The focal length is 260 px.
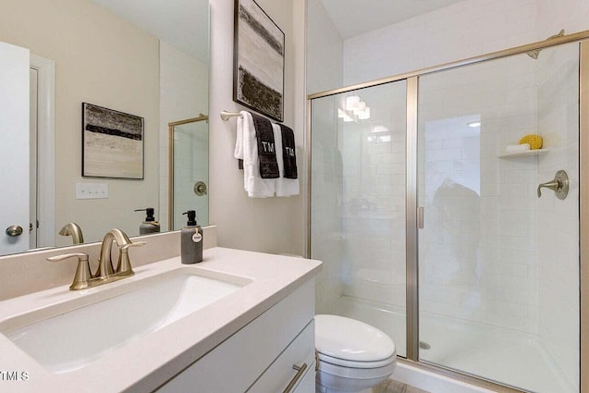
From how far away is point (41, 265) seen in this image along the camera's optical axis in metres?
0.64

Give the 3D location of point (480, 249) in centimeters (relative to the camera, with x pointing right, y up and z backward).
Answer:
(141, -40, -198)

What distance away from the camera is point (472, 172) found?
199 cm

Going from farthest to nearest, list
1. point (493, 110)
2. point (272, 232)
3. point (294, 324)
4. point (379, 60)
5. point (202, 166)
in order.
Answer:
point (379, 60) → point (493, 110) → point (272, 232) → point (202, 166) → point (294, 324)

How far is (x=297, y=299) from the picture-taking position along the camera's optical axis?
72 cm

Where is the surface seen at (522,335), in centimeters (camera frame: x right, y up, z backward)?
(157, -95, -179)

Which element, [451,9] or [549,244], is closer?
[549,244]

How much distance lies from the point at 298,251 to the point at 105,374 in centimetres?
161

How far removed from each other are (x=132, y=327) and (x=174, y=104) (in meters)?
0.79

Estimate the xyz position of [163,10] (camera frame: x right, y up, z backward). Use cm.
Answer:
(-51, 72, -100)

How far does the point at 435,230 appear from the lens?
6.83 ft

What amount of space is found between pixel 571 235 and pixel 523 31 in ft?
5.12

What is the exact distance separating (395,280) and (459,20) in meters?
2.19

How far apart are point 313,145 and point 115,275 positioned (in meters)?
1.51

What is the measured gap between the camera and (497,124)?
6.29ft

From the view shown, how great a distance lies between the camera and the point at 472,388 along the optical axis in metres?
1.31

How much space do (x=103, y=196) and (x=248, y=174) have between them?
1.91 ft

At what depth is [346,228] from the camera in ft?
7.65

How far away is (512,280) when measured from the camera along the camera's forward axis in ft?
6.17

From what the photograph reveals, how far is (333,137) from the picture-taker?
2200 millimetres

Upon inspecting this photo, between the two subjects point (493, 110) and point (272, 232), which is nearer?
point (272, 232)

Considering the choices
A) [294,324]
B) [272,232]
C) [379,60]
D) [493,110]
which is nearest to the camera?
[294,324]
